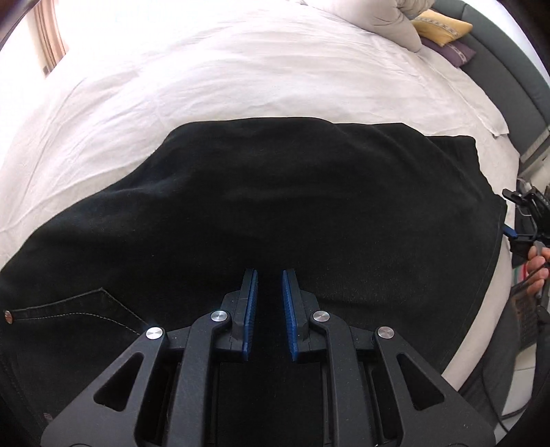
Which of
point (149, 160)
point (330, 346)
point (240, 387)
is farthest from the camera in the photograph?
point (149, 160)

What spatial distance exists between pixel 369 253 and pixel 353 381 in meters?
0.116

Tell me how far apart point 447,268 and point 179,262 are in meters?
0.240

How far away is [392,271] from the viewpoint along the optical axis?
0.146 metres

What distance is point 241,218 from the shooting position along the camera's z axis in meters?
0.146

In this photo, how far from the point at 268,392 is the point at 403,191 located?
20.5 cm

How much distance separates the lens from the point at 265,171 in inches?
6.25

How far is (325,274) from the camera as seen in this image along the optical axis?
0.140m

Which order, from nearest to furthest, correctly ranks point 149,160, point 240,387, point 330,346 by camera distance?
point 330,346 → point 240,387 → point 149,160

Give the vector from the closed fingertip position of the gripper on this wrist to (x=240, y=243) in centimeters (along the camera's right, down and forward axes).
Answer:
(-2.0, -2.1, 1.1)

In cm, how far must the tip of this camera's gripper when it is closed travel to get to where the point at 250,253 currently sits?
2.1

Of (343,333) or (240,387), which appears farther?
(240,387)

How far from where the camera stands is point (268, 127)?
6.94 inches

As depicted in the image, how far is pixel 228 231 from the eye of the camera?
143 millimetres

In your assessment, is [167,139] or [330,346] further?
[167,139]

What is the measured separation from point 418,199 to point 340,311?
0.142 m

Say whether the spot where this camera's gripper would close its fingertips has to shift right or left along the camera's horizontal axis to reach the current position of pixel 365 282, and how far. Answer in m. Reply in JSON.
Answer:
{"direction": "right", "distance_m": 0.071}

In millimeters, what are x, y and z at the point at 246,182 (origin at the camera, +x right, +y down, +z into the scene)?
(-17, -29, 154)

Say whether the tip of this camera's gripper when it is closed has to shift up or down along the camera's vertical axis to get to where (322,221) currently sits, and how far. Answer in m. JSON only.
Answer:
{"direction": "up", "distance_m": 0.035}

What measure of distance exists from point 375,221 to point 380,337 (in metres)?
0.114

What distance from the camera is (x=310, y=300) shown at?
9.7cm

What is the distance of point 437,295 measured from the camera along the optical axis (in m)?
0.146

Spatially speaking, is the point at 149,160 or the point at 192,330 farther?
the point at 149,160

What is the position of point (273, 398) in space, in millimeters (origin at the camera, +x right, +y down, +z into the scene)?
(2, 113, 103)

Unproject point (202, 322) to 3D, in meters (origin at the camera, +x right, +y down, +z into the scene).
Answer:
(-0.027, 0.040, 0.076)

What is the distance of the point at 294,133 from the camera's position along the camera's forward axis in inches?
6.98
